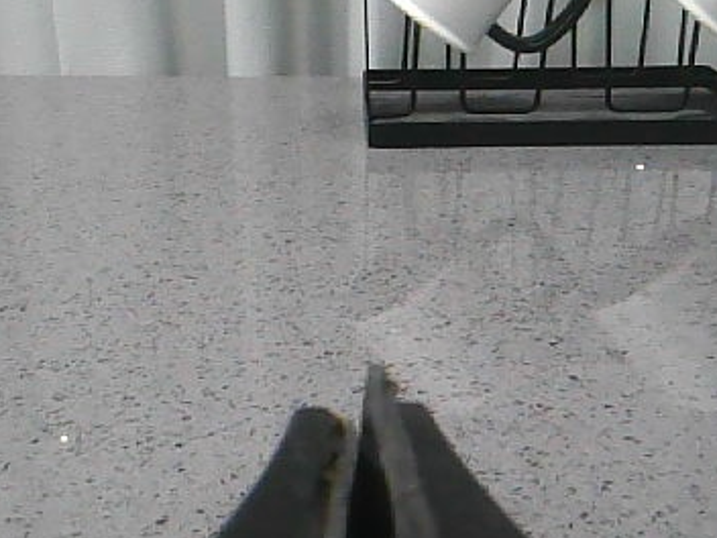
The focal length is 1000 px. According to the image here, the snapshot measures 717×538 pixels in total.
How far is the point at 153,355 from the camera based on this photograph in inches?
13.16

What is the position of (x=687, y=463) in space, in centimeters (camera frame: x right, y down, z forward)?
(9.0, 5.3, 27.8)

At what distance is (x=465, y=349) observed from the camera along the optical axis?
0.337 metres

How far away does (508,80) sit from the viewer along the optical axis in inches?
25.18

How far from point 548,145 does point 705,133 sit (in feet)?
0.279

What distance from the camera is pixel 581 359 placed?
0.330m

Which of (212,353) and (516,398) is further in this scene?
(212,353)

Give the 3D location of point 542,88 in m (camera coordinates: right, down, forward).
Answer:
(0.117, -0.115, 0.637)

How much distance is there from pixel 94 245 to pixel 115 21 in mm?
323

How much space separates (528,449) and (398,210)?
0.628 ft

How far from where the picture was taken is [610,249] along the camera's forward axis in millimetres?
415

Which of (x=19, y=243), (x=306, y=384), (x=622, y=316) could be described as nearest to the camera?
(x=306, y=384)

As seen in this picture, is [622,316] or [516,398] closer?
[516,398]

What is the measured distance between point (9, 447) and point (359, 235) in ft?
0.610

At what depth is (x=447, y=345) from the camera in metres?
0.339

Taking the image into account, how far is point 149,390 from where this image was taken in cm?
31.4

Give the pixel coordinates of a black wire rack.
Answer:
[575, 106]

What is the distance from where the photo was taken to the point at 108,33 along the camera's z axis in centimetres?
70.1
